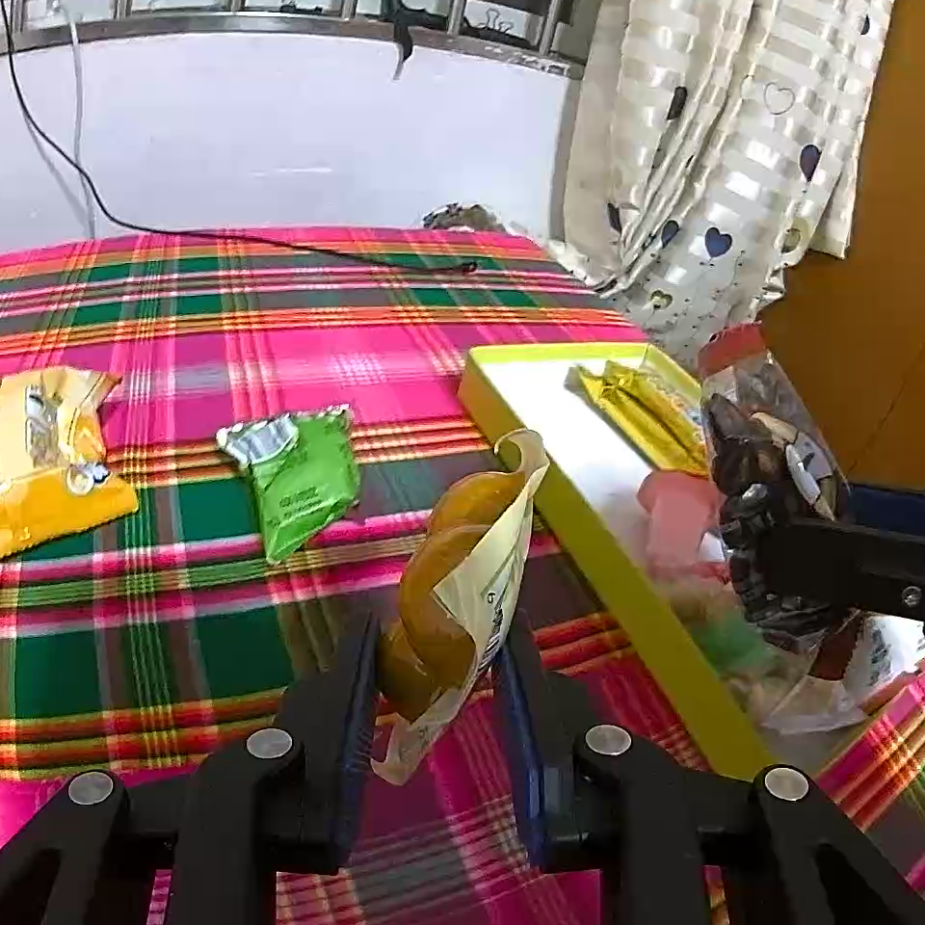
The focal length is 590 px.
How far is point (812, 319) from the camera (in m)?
0.870
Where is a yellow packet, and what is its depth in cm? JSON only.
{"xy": [20, 468], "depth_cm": 19.8}
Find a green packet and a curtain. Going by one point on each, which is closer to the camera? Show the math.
Green packet: pixel (300, 478), depth ≈ 23.8 cm
Curtain: pixel (724, 121), depth ≈ 65.4 cm
Depths: 23.8 < 65.4
Closer to the camera: green packet
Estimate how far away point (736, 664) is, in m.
0.201
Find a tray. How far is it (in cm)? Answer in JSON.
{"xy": [589, 545], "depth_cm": 25.7}
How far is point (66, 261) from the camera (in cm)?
42.7
